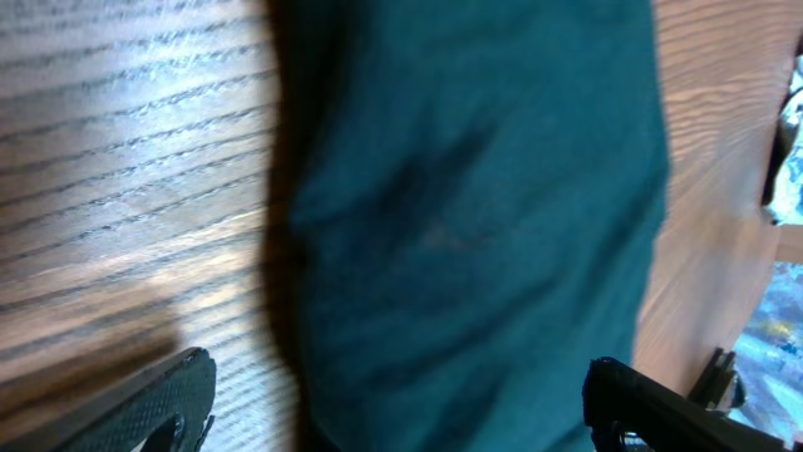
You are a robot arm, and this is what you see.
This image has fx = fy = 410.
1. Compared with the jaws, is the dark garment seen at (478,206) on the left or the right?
Right.
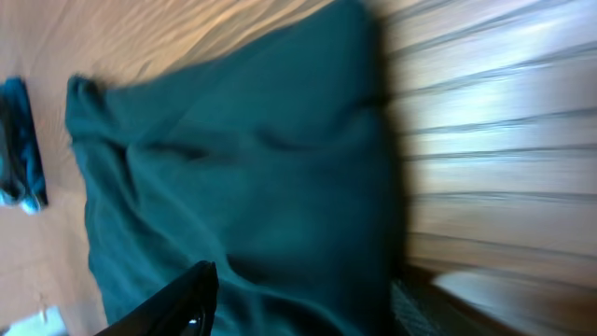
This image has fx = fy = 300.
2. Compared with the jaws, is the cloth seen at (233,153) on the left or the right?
Left.
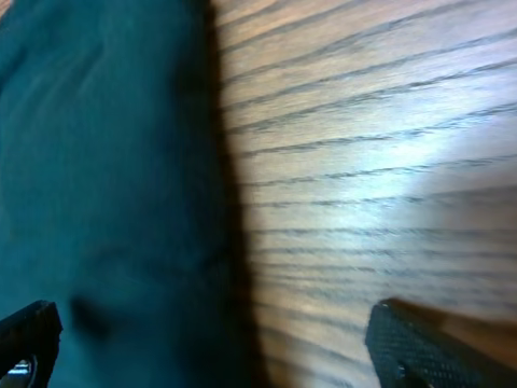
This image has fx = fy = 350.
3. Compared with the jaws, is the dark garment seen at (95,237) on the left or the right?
Left.
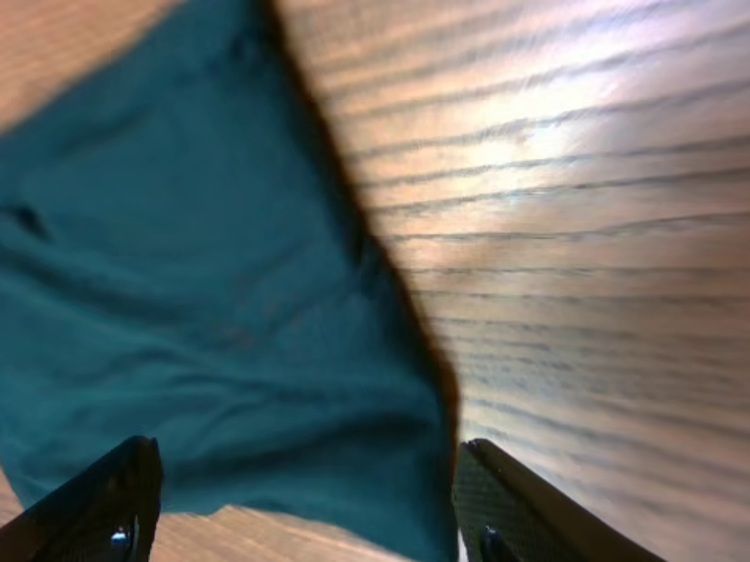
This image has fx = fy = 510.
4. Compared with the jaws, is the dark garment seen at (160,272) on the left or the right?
Left.
